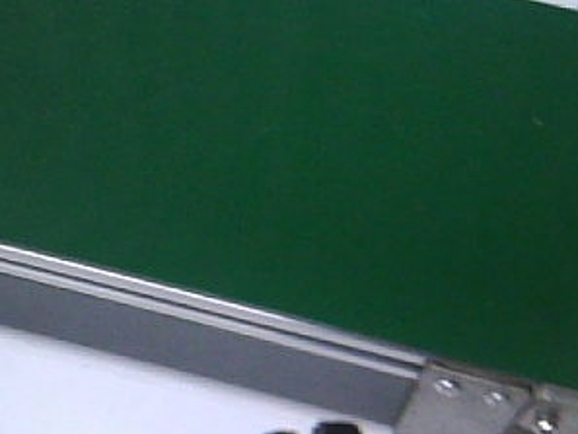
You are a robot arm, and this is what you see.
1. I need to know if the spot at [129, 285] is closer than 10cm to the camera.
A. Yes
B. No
B
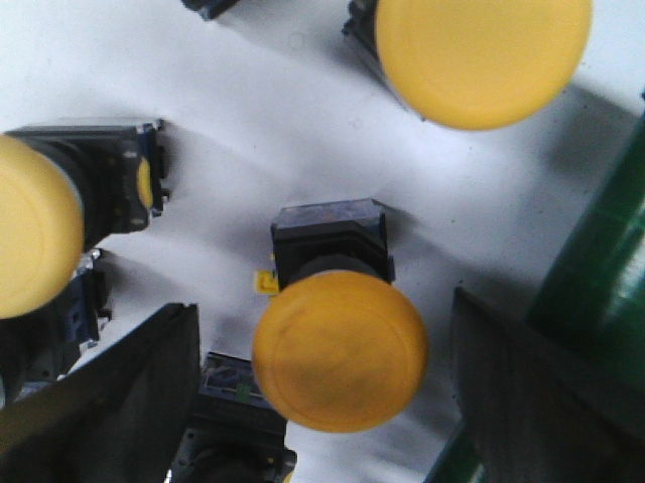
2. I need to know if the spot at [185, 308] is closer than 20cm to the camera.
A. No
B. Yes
B
